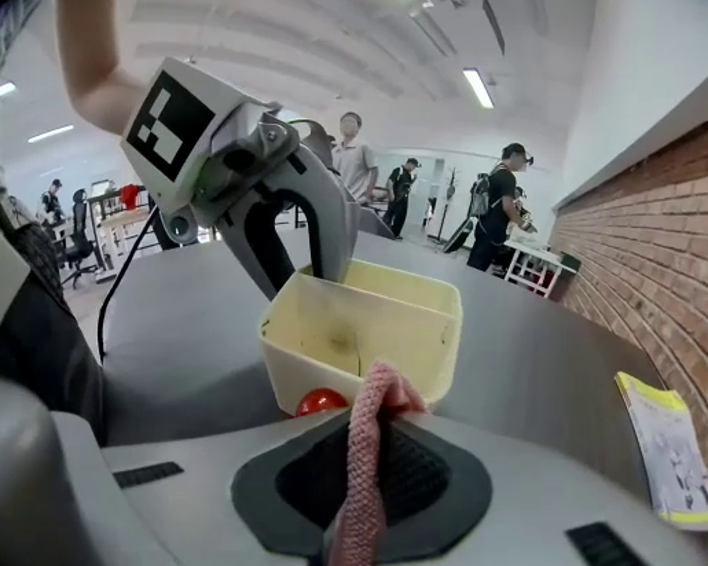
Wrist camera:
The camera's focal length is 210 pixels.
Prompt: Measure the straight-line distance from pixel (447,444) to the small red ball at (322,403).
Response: About 8.3 cm

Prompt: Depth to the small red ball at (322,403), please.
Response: About 11.5 cm

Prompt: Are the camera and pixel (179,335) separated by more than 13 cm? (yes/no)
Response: Yes

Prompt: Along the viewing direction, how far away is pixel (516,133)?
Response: About 326.2 cm

